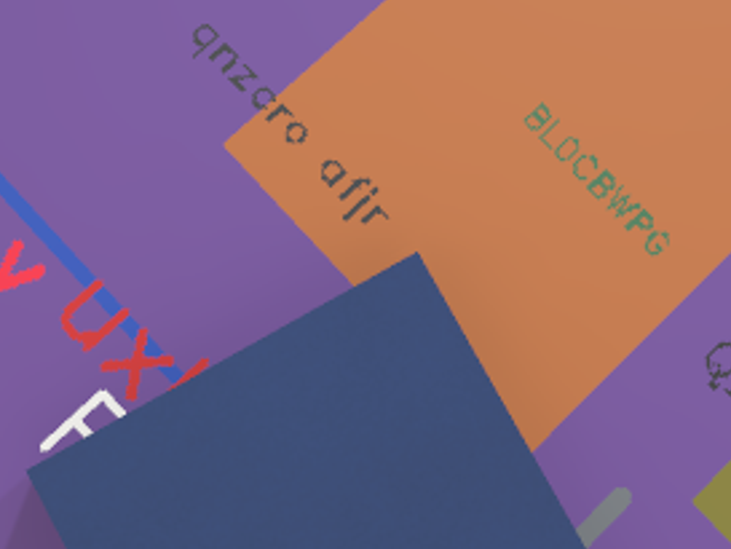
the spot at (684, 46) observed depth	179 millimeters
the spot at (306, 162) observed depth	172 millimeters
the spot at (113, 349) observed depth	168 millimeters
